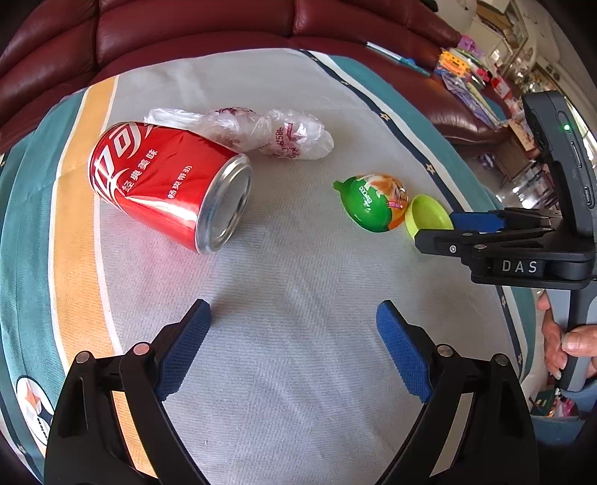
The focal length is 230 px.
<question>How much distance separates the camera from the lime green lid @ [428, 216]? (Unit: centimeters)</question>
<answer>around 18.3 cm</answer>
<question>What's the distance to the cloth-covered table @ [298, 317] from the camera position? (Unit: centimeters)</question>
<answer>around 12.7 cm</answer>
<question>the camera and the surface at [129, 235] less than 20 cm apart?</question>
<answer>yep</answer>
<question>What distance is the orange-green egg-shaped toy package @ [373, 203] from the camera at? (Unit: centimeters)</question>
<answer>around 15.7 cm</answer>
<question>What distance is the red cola can @ [168, 186] from the camera at? (Unit: centimeters)</question>
<answer>around 9.2 cm</answer>
<question>Range to the surface at [325, 355]? (Unit: centimeters)</question>
<answer>around 12.0 cm</answer>
